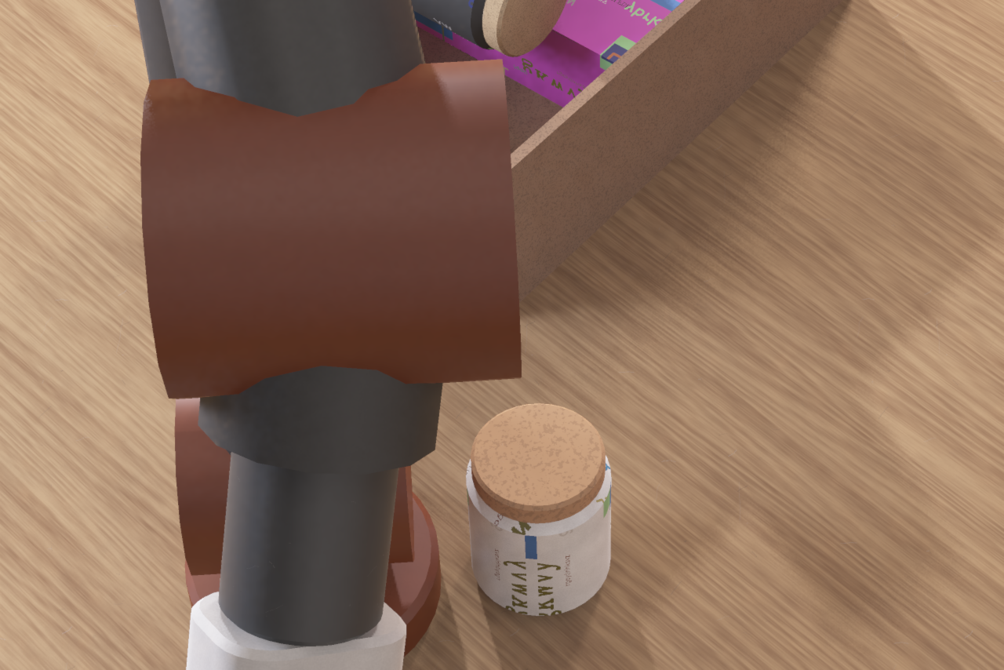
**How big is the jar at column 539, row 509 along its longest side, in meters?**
approx. 0.12 meters

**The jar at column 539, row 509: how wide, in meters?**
approx. 0.08 meters

